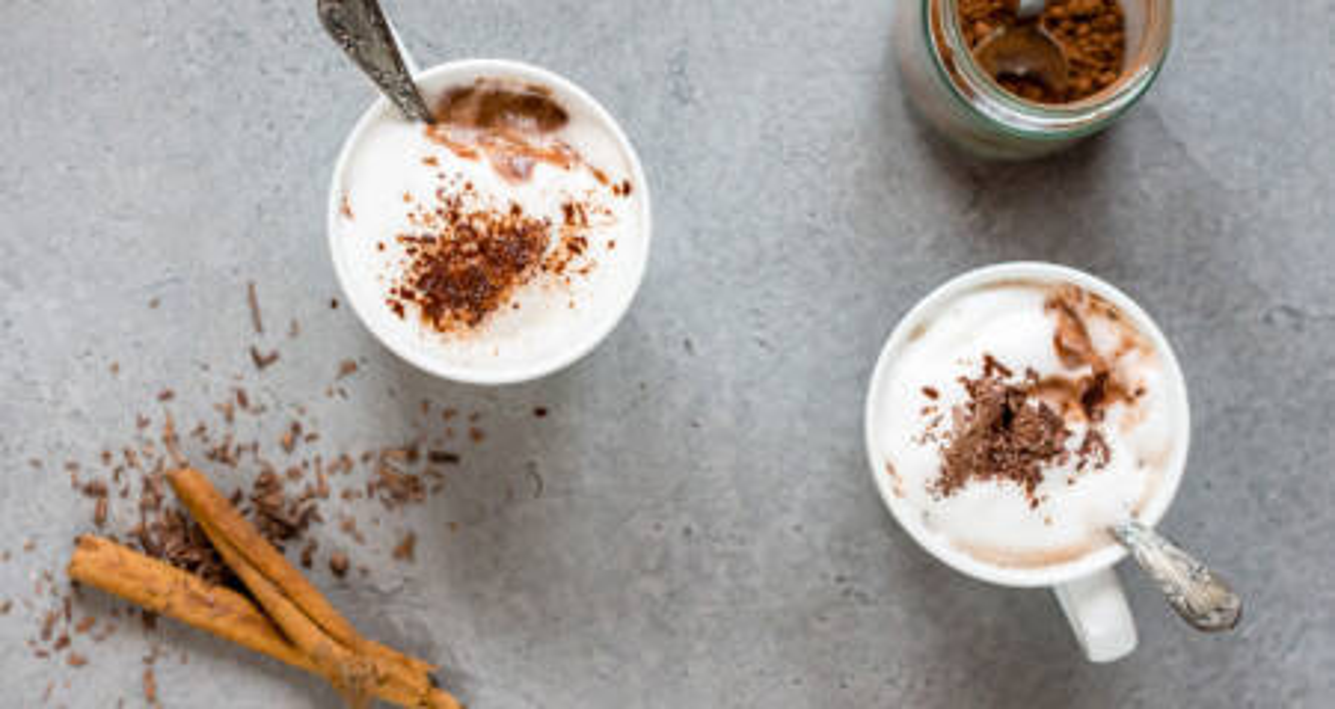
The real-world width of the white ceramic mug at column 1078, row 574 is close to 0.082 m.
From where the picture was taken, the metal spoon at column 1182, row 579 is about 0.463 m away.
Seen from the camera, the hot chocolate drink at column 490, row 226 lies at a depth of 0.471 m.
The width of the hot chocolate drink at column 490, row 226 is 0.083 m.
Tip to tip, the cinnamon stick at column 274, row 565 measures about 0.094 m.
